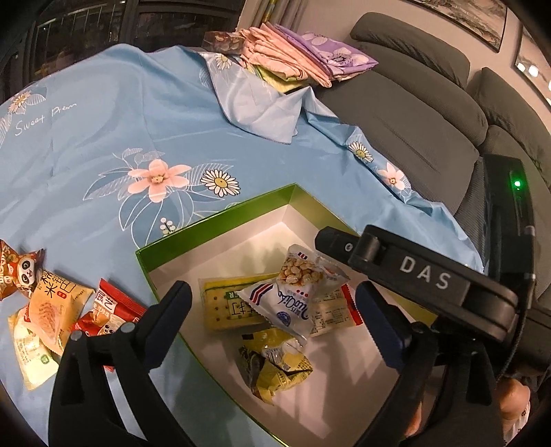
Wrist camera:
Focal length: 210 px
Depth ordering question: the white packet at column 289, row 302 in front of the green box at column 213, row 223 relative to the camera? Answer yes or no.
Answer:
yes
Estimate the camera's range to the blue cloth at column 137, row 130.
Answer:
35.6 cm
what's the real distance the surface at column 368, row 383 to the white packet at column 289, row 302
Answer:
15.1 cm
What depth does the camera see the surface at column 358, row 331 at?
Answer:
21.7 cm
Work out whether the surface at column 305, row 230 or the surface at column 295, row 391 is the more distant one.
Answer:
the surface at column 305, row 230
